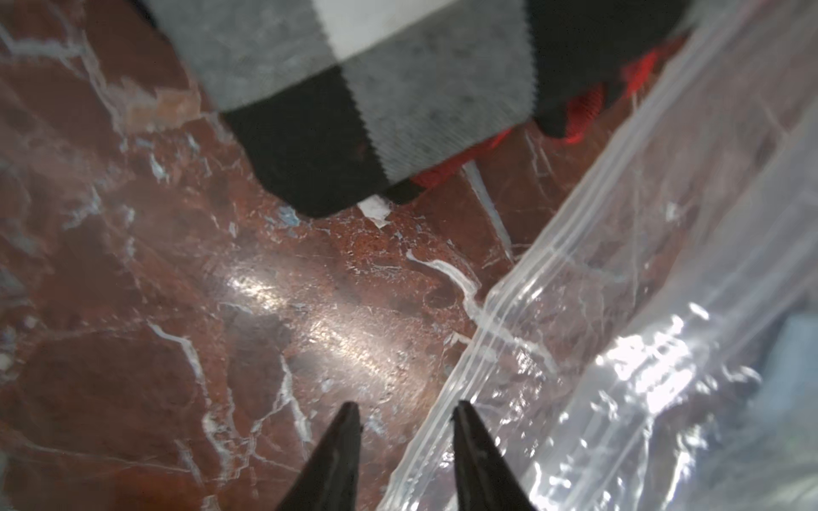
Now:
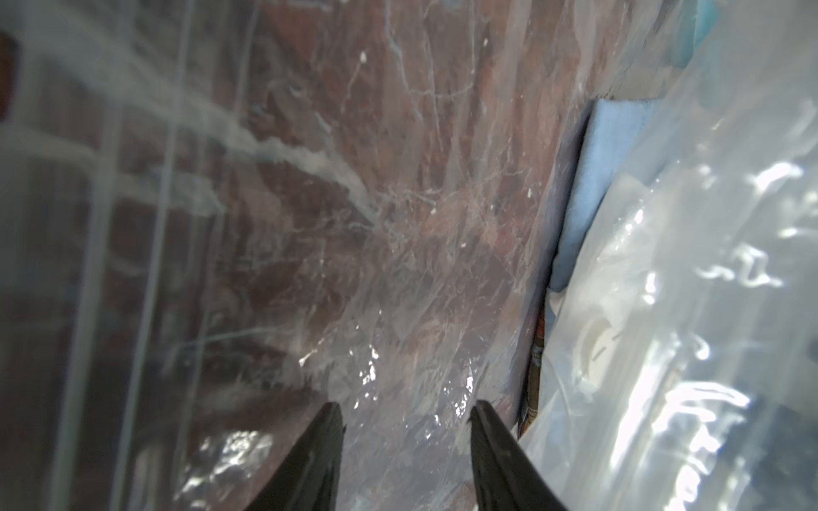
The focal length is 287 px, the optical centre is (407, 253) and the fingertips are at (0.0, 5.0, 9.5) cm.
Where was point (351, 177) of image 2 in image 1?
[547, 353]
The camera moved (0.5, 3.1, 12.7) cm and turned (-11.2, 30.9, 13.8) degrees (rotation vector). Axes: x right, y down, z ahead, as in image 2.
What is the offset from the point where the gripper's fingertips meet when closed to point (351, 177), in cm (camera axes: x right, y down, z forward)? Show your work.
Match in image 1: (547, 353)
Lens distortion: small, but non-square pixels can throw off triangulation
Depth by eye ≈ 8.5 cm
Right of the camera ≈ -1.7 cm
Down from the camera ≈ -2.1 cm
Offset = (right, down, depth) − fingertips = (-1.7, -2.1, 8.5) − (0.0, 5.0, 9.5) = (-1.7, -7.1, -1.0) cm
If I closed now, would that point be between the fingertips? no
